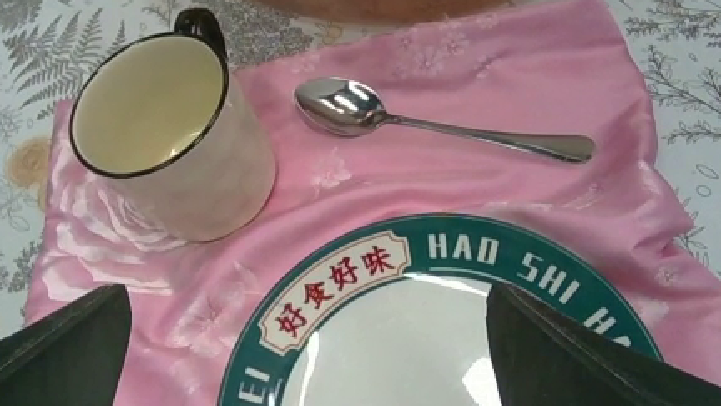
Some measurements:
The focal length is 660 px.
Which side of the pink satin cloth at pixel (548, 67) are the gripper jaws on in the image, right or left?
left

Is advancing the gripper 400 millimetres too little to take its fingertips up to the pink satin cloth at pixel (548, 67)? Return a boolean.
False

